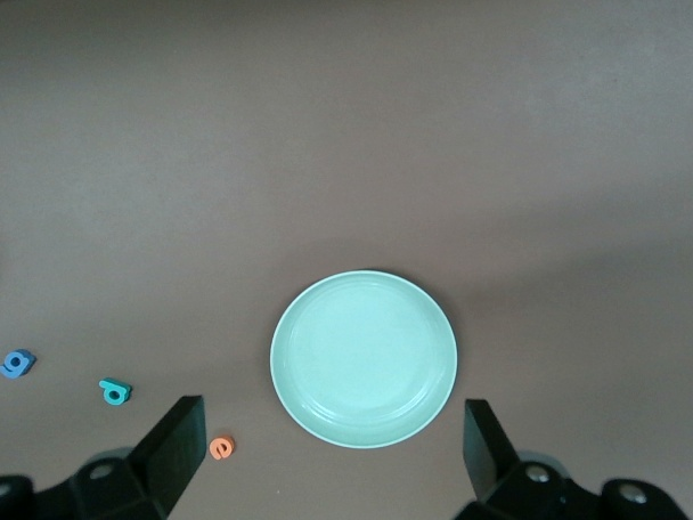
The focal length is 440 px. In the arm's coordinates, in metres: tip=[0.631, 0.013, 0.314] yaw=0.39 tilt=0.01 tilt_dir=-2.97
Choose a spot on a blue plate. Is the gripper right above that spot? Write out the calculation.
Blue plate: at (363, 348)
Spot straight below the gripper: (358, 273)
Offset right in the picture ≈ 0.004 m
Offset up in the picture ≈ -0.086 m
Picture right, in the arm's axes = (cos(yaw), sin(yaw)) = (cos(0.39), sin(0.39)) = (0.925, 0.380)
Picture up, in the arm's axes = (-sin(yaw), cos(yaw)) = (-0.380, 0.925)
Move = offset right × picture right + offset up × picture up = 0.004 × (0.925, 0.380) + (-0.086) × (-0.380, 0.925) = (0.036, -0.078) m
Goal = tip + move = (0.631, 0.013) + (0.036, -0.078) = (0.667, -0.065) m
Distance to move = √(0.036² + (-0.078)²) = 0.086 m
Lined up (within 0.02 m)? 0.086 ≥ 0.02, so no
